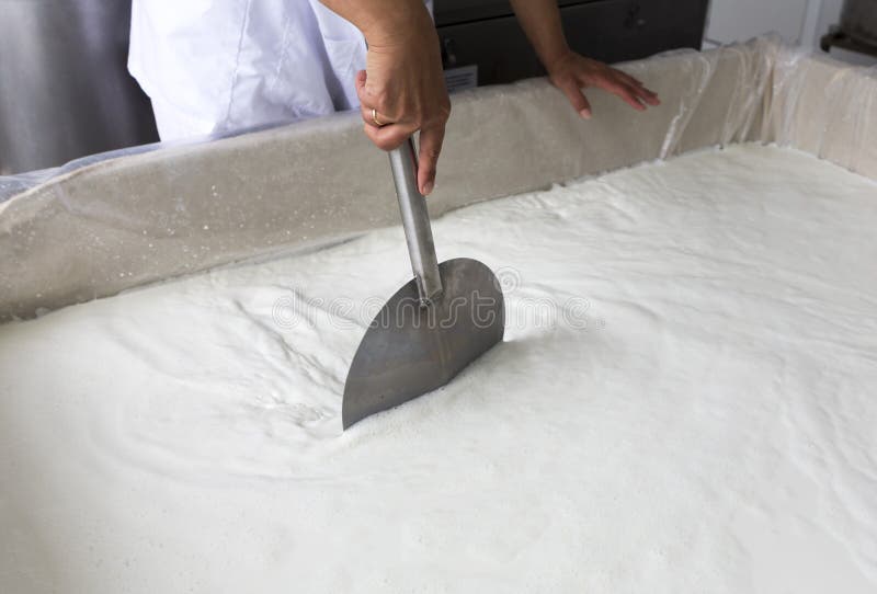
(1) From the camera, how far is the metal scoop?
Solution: 118 cm
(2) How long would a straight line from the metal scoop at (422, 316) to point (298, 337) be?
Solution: 18 cm
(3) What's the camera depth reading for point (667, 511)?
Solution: 106 cm
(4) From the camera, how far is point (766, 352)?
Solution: 124 cm
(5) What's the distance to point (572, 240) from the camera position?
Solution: 147 cm
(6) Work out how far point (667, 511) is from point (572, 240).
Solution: 49 cm
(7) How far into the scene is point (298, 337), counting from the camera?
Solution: 130 cm
